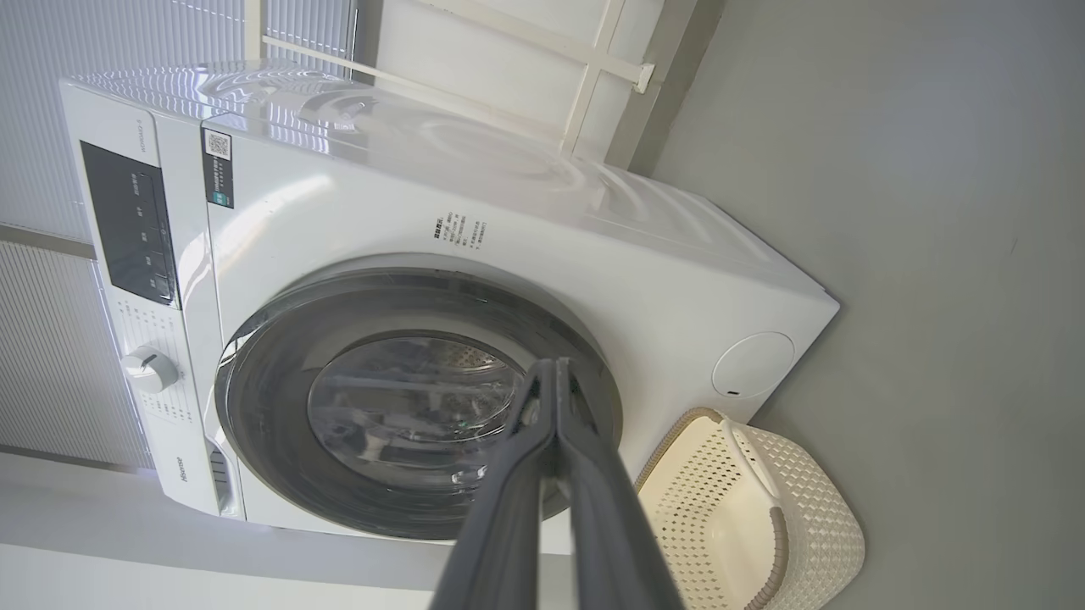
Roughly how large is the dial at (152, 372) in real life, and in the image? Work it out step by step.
True span ≈ 5.4 cm
Edge pixels: (137, 347), (162, 389)
Apparent span = √((162 - 137)² + (389 - 347)²) = 49 px
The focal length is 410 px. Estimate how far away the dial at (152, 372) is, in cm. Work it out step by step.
Distance = focal length · true span / apparent span = 410 · 5.4 / 49 = 45.2 cm
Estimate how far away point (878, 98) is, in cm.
49.2
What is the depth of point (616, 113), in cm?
113.7
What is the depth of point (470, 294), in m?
0.392
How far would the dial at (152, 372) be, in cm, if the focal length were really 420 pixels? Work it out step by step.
Distance = focal length · true span / apparent span = 420 · 5.4 / 49 = 46.3 cm
